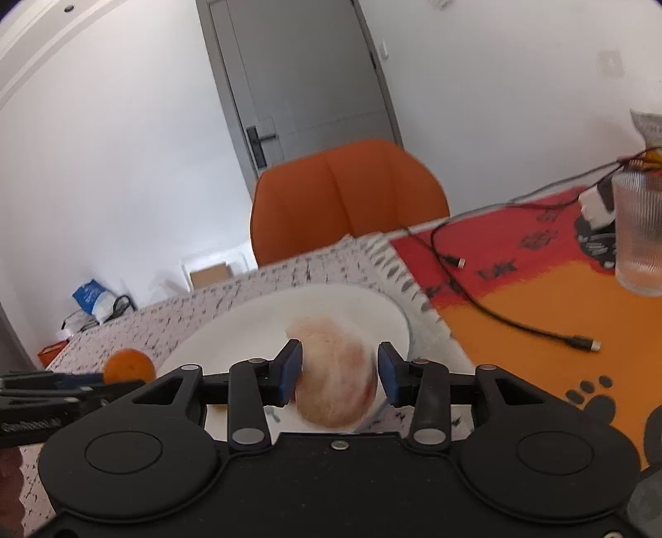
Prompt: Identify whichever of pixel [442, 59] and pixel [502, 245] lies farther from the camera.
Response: pixel [442, 59]

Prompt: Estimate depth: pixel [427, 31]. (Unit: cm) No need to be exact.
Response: 84 cm

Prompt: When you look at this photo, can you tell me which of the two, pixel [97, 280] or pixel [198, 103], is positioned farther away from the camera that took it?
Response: pixel [97, 280]

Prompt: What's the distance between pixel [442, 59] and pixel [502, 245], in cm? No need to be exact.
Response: 90 cm

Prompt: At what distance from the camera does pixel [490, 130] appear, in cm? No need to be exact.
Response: 80 cm

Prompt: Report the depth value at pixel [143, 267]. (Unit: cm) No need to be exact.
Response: 164 cm

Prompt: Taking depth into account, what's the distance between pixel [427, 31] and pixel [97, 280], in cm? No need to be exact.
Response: 229 cm

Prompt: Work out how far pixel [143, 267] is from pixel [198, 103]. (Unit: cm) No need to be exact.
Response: 103 cm

